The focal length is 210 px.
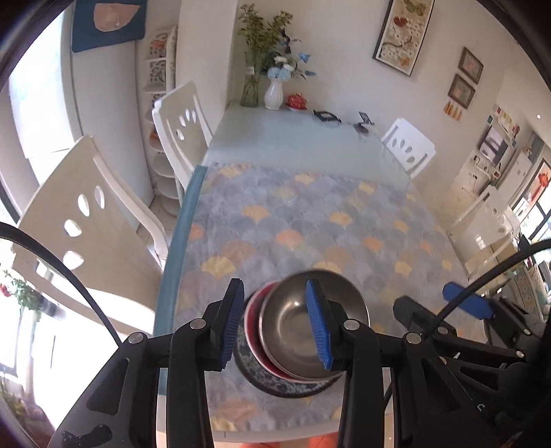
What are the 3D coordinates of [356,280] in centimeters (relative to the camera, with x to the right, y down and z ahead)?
(15.8, 9.4, 37.4)

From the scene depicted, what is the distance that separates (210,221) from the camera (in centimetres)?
40.2

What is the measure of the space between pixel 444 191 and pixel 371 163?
1.388m

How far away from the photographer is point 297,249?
397 millimetres

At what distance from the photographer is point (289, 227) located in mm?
430

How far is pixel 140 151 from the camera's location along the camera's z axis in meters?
1.067

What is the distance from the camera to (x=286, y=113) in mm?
928

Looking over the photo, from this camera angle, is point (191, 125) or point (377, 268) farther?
point (191, 125)

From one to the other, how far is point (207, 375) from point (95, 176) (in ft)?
1.539

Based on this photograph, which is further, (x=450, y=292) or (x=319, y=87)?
(x=319, y=87)

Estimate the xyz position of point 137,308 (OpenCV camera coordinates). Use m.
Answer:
(-0.351, 0.203, 0.441)

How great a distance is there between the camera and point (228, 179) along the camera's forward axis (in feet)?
1.617

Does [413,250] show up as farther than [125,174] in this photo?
No

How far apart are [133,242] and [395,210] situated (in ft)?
2.414

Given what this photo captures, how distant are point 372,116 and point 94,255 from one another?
1.357 m

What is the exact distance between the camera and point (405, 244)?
1.517ft

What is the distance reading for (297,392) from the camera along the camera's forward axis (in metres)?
0.215

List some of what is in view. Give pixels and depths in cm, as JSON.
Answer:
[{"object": "blue patterned plate", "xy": [276, 383], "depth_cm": 22.5}, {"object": "pink bowl", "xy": [253, 331], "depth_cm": 19.6}]
